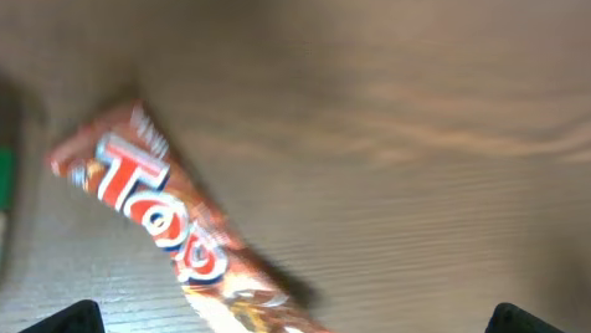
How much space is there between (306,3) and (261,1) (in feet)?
0.099

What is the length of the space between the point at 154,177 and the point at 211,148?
4.4cm

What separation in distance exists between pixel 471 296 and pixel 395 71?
17.7 centimetres

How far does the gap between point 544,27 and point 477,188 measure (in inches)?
6.10

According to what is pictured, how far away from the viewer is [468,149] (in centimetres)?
30.6

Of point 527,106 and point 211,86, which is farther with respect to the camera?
point 527,106

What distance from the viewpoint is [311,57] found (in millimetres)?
260

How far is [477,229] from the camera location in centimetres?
30.6

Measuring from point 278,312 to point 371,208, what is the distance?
3.71 inches

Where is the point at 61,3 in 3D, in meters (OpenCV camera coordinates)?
(-0.119, -0.083, 0.206)

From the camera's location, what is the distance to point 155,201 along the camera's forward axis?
0.638 ft

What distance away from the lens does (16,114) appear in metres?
0.196

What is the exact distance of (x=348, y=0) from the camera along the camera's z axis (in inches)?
10.72

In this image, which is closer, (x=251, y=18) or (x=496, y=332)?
(x=496, y=332)

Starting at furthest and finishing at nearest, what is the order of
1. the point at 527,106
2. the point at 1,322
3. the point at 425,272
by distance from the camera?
the point at 527,106
the point at 425,272
the point at 1,322

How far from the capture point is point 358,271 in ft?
0.870

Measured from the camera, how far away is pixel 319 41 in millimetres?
263

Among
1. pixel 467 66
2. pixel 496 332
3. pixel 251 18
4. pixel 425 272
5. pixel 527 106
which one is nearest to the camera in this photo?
pixel 496 332

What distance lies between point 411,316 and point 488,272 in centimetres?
7.7

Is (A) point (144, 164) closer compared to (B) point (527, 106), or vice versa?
(A) point (144, 164)

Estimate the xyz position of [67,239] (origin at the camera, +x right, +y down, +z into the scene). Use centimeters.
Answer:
(-11.6, 3.7, 20.1)

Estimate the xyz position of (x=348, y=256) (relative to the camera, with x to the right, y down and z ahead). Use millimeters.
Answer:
(35, 59, 263)

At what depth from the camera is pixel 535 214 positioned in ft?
1.085
